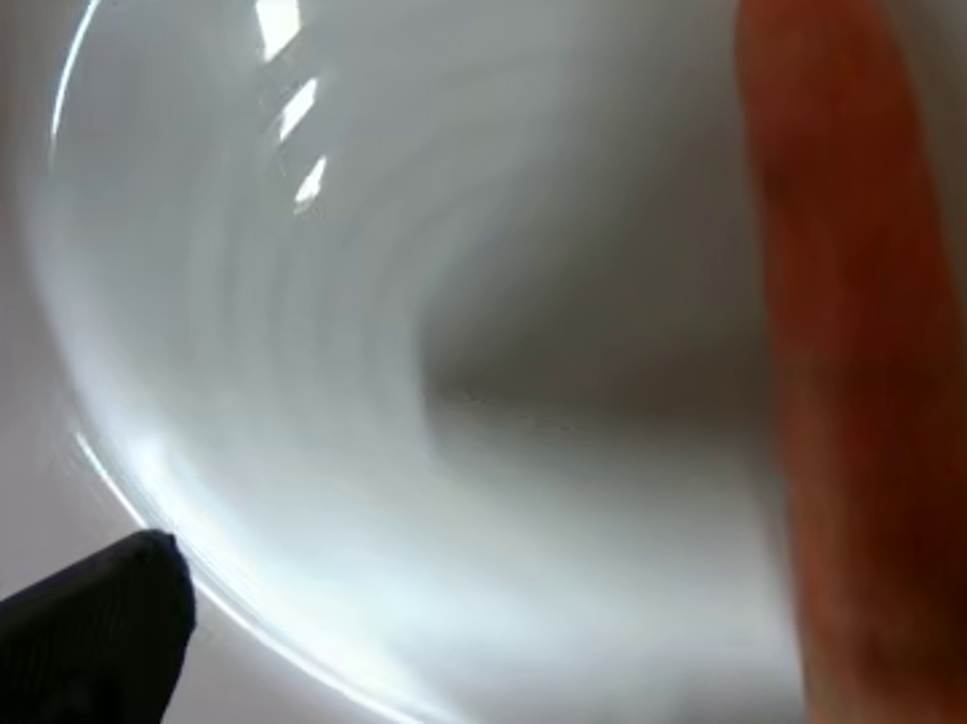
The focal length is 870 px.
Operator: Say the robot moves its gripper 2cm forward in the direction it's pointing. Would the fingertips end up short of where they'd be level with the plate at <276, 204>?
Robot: yep
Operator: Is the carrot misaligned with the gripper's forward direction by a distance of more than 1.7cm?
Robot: yep
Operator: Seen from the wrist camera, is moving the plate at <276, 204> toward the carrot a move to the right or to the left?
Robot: right
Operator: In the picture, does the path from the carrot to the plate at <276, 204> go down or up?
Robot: up
